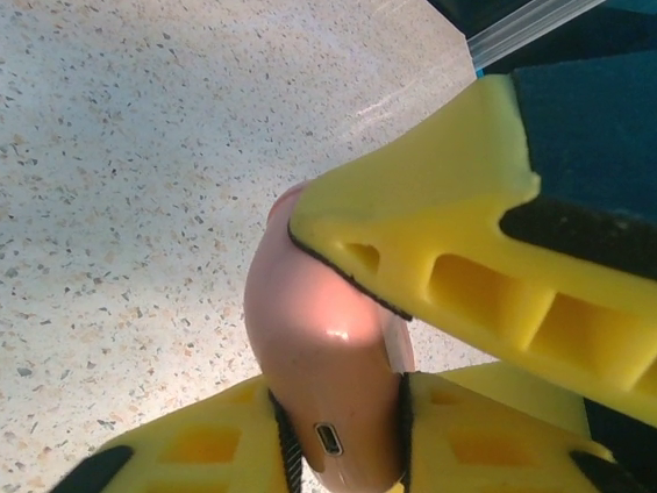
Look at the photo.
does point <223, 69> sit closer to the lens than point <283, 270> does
no

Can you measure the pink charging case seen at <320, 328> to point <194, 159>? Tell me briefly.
About 7.6 inches apart.

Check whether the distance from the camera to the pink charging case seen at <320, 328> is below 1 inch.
no

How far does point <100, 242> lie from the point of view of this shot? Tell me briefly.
Close to 7.5 inches.

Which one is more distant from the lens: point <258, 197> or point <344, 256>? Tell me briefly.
The farther one is point <258, 197>.

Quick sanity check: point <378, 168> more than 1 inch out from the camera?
yes

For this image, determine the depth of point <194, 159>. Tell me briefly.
Its depth is about 9.3 inches.

